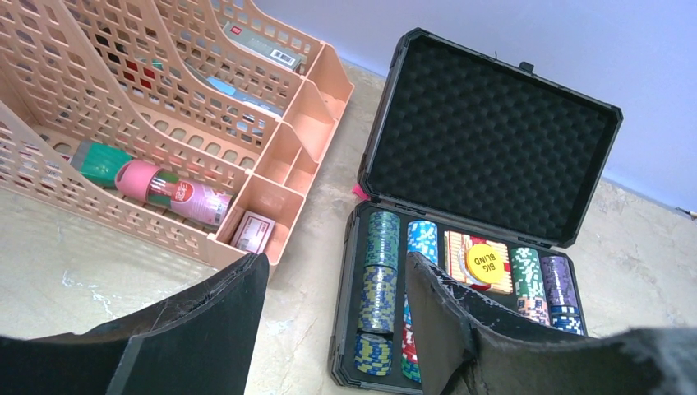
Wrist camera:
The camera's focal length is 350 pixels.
The yellow big blind button measures 51 mm across.
From the look of it, the case at (487,150) is 481 mm from the camera.
The pink bottle has a depth from the camera of 371 mm.
